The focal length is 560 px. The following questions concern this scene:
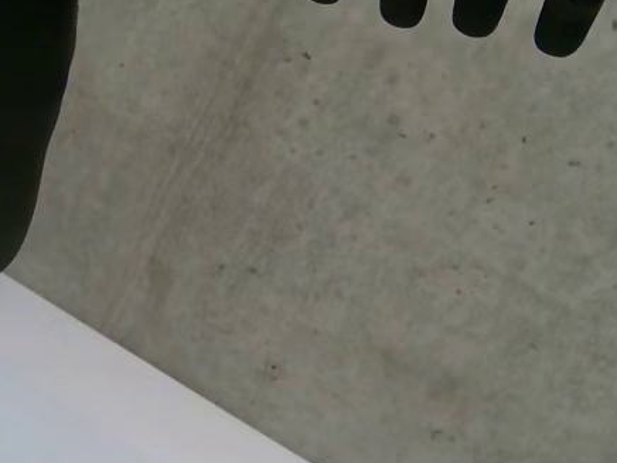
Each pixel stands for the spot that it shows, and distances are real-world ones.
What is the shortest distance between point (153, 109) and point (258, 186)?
0.17m

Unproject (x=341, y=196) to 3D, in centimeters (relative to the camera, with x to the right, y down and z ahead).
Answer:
(3.9, -4.2, 65.4)

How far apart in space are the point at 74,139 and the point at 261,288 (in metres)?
0.31

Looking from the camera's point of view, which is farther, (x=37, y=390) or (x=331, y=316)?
(x=331, y=316)

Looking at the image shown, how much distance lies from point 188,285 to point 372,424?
0.907 feet

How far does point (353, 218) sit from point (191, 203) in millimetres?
201

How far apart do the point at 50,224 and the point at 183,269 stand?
195 millimetres

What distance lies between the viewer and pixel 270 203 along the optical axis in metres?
0.67

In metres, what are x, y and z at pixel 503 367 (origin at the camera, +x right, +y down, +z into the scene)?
(0.217, 0.151, 0.625)

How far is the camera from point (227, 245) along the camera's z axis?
0.68 m

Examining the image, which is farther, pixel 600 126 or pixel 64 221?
pixel 64 221

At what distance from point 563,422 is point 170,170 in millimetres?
541

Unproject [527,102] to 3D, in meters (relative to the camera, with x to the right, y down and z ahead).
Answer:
(0.240, -0.142, 0.613)

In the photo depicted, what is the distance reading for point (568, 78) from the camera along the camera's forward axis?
604mm

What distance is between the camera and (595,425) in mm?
608

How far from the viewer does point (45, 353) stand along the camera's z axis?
59.7 centimetres

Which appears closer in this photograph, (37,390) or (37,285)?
(37,390)

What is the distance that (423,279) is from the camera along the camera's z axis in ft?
2.10

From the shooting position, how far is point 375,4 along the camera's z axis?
2.102 feet

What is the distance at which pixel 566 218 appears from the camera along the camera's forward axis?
0.61 meters

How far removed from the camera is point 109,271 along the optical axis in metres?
0.71
